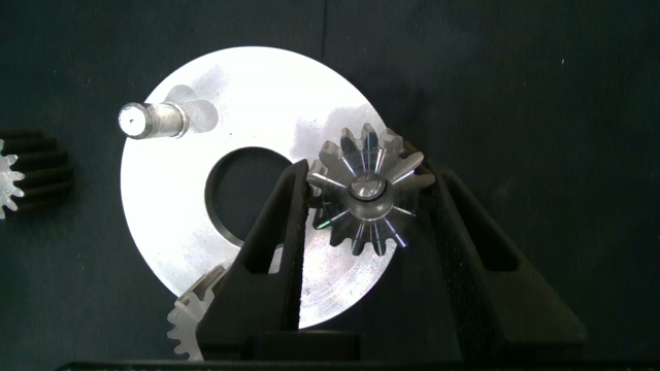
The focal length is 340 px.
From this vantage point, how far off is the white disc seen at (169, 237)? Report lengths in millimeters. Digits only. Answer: 164
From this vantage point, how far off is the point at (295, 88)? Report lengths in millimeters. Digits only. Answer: 145
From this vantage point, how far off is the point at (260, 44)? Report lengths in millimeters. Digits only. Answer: 149
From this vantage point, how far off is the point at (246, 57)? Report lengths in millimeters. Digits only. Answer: 144
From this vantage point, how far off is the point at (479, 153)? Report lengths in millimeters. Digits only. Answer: 148
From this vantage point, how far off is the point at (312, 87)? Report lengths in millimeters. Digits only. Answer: 144
